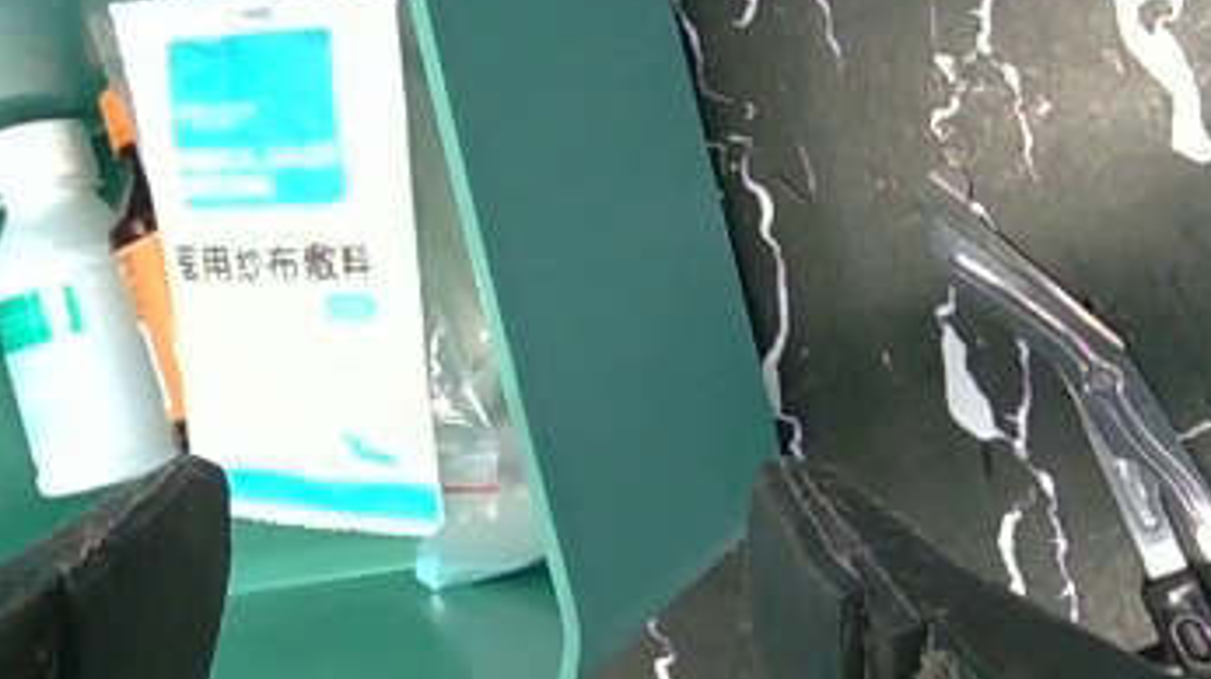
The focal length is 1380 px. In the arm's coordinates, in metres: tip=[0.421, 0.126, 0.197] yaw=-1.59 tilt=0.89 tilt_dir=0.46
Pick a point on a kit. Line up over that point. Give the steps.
Kit: at (593, 278)
Where the gripper would land: (900, 317)
Error right in the image ≈ -0.032 m
Error up in the image ≈ 0.013 m
Image right, in the arm's axes = (cos(yaw), sin(yaw)) = (cos(-1.59), sin(-1.59)) = (-0.019, -1.000)
Image up, in the arm's axes = (-sin(yaw), cos(yaw)) = (1.000, -0.019)
Move = error right × image right + error up × image up = -0.032 × (-0.019, -1.000) + 0.013 × (1.000, -0.019) = (0.014, 0.032) m
Goal = tip + move = (0.421, 0.126) + (0.014, 0.032) = (0.435, 0.158) m
Distance to move = √(0.014² + 0.032²) = 0.035 m
Lined up to begin with (within 0.02 m)? 0.035 ≥ 0.02, so no
